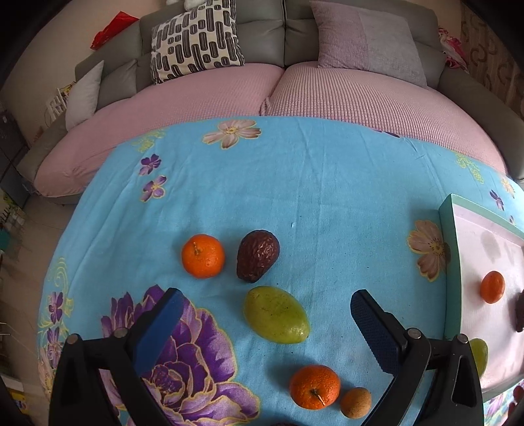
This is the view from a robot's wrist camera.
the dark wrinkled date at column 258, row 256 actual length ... 4 centimeters
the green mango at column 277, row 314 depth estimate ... 12 centimeters
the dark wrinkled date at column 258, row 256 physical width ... 3 centimeters
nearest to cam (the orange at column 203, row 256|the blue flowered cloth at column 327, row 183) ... the orange
